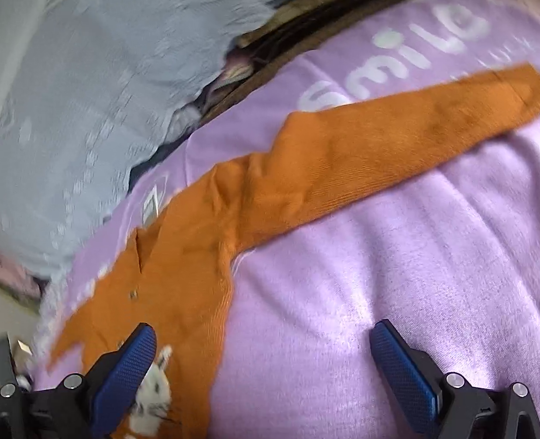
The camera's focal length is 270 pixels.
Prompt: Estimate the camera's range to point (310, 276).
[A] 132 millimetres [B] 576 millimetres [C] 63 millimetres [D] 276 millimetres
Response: A

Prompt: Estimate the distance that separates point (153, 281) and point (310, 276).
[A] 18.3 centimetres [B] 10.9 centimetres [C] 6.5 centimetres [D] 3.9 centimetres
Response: A

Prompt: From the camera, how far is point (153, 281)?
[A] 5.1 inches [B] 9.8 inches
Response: B

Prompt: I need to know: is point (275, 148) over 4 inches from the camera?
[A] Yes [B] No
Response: A

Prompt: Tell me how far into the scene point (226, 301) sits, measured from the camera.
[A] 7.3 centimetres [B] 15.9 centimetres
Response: B

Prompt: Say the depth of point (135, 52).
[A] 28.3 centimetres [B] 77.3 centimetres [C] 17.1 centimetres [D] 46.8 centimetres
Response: D

